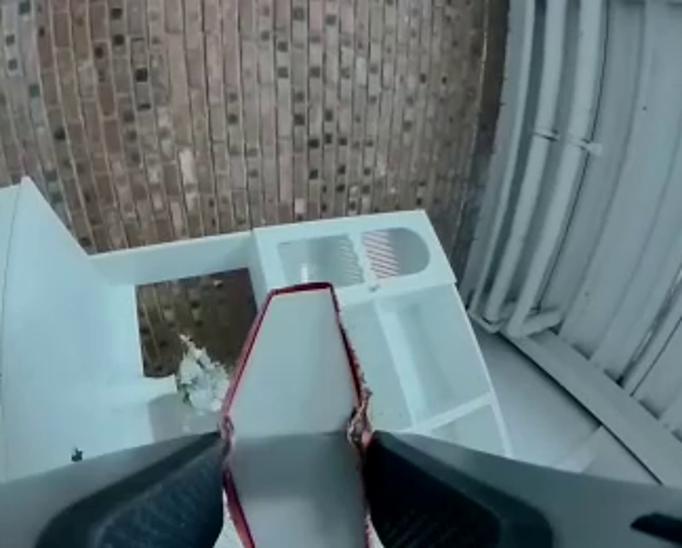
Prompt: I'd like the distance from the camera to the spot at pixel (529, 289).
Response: 154.8 cm

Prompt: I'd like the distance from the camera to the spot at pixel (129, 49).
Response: 77.7 cm

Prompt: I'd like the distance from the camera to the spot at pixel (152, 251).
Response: 85.8 cm

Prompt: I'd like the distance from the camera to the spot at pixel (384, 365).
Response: 102.2 cm

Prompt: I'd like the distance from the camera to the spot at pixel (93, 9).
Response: 66.0 cm

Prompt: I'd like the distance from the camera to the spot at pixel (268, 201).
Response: 123.7 cm

